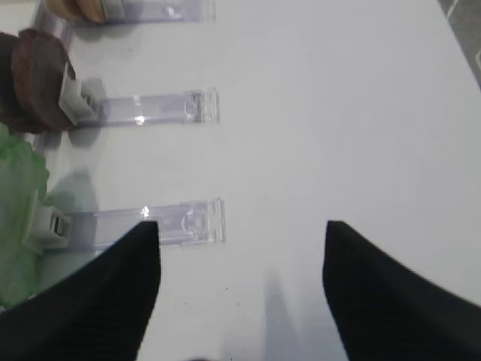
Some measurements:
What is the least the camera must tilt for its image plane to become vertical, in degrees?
63 deg
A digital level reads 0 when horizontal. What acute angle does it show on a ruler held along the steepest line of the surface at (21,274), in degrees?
86 deg
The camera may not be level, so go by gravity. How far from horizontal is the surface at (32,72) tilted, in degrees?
83 deg
